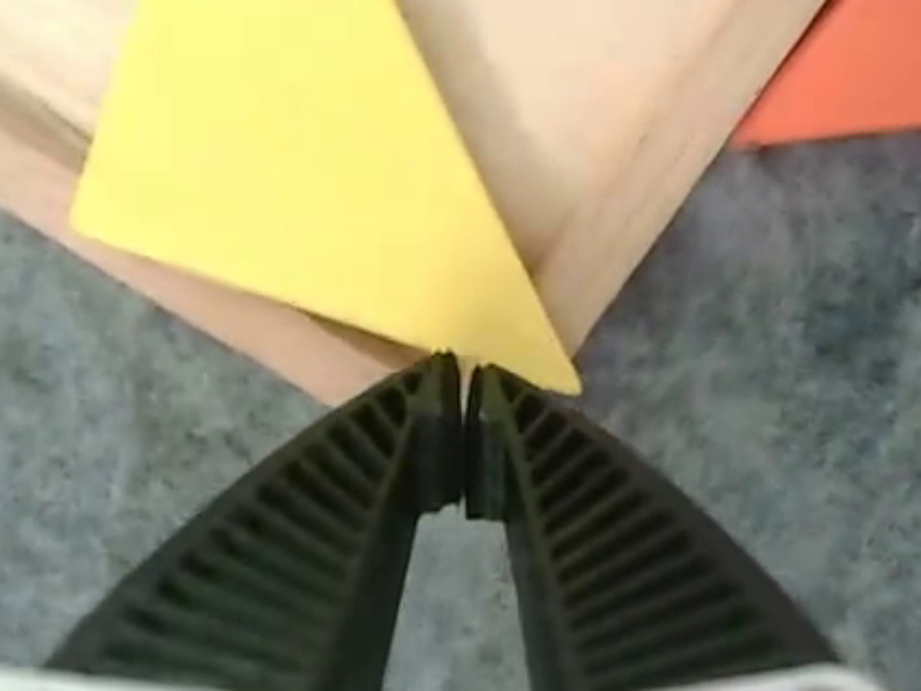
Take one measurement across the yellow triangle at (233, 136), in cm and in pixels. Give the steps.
Actual span: about 4.9 cm
Opposite edges: (72, 215), (417, 47)
Span in the image = sqrt((417 - 72)^2 + (215 - 47)^2) = 384 px
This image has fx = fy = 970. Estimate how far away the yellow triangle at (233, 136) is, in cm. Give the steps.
Distance from the camera = focal length * actual span / span in the image = 970 * 4.9 / 384 = 12.4 cm
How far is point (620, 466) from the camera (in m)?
0.10
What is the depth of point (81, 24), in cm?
13.2
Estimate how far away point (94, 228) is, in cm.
12.5
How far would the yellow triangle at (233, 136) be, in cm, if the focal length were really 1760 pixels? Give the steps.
Distance from the camera = focal length * actual span / span in the image = 1760 * 4.9 / 384 = 22.5 cm
